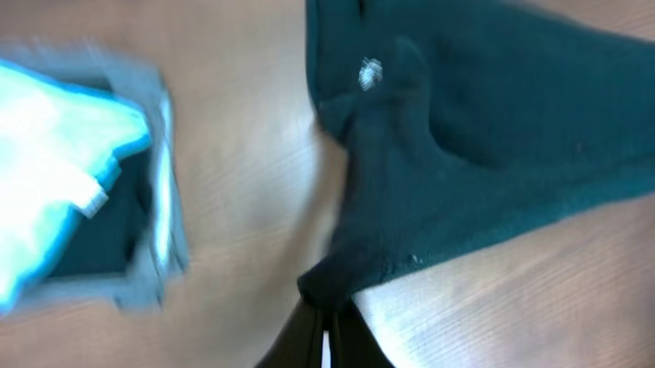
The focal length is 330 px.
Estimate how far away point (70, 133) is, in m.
0.322
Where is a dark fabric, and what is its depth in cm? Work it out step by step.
Pixel: (98, 251)
Edges: (84, 275), (142, 152)
Size in the image = √((142 - 84)² + (275 - 152)²) = 136 px
Physical size ≈ 13.7 cm
Depth = focal length × physical size / size in the image = 330 × 13.7 / 136 = 33.2 cm
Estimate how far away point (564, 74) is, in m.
0.487
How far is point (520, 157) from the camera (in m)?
0.470
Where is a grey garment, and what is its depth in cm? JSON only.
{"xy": [130, 87], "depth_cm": 40.1}
